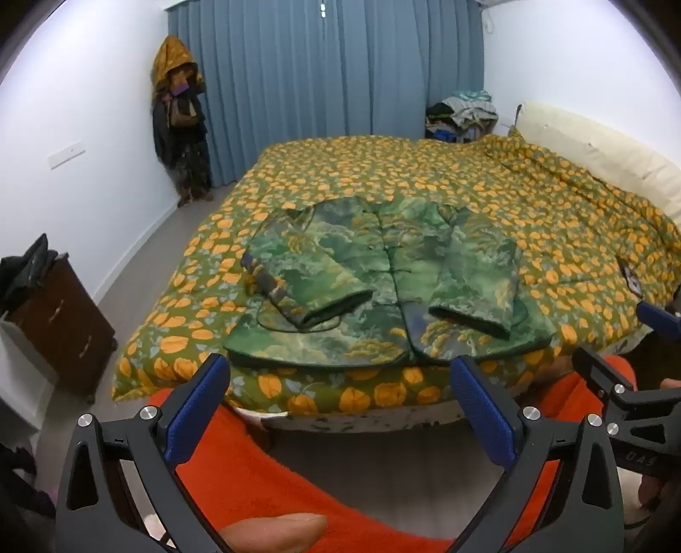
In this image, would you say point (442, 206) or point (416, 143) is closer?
point (442, 206)

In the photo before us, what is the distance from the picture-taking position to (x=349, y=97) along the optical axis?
6.954 feet

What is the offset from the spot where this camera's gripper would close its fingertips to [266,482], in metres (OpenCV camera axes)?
(-0.078, 0.188, 0.091)

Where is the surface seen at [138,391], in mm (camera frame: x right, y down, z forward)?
(-384, 213, 368)

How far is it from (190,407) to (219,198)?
2681 millimetres

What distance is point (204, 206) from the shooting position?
7.349 ft

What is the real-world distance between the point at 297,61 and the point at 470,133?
1.863 meters

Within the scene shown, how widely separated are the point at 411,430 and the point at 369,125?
2.600 metres

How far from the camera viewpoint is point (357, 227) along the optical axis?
693mm

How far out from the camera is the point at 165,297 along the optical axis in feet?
1.824

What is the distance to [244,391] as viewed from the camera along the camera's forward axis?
0.350m

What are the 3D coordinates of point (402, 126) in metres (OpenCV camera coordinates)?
(0.657, -1.564, 2.264)

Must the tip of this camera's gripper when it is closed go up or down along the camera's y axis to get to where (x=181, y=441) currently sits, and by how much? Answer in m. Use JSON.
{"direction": "down", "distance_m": 0.021}

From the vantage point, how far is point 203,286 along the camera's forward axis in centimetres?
56.7

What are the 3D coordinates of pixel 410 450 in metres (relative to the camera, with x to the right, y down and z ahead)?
(0.223, 0.517, 0.665)

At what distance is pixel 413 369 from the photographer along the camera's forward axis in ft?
1.181

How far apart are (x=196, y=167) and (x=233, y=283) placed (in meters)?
2.199

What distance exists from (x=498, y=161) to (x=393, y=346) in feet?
5.254

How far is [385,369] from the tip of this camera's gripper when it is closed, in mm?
256

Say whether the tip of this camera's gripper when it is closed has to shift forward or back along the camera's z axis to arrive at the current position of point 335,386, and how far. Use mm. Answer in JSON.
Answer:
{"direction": "forward", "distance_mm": 224}

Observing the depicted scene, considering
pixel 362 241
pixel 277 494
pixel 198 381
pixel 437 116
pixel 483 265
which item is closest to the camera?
pixel 198 381

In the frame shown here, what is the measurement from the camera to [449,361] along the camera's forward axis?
33.6 cm

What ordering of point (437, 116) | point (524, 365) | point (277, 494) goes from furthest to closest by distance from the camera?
point (437, 116) → point (524, 365) → point (277, 494)

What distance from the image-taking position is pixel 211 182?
251.4cm

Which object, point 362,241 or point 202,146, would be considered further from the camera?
point 202,146

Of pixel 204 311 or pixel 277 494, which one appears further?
pixel 204 311

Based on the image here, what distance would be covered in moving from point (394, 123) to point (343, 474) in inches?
108.56
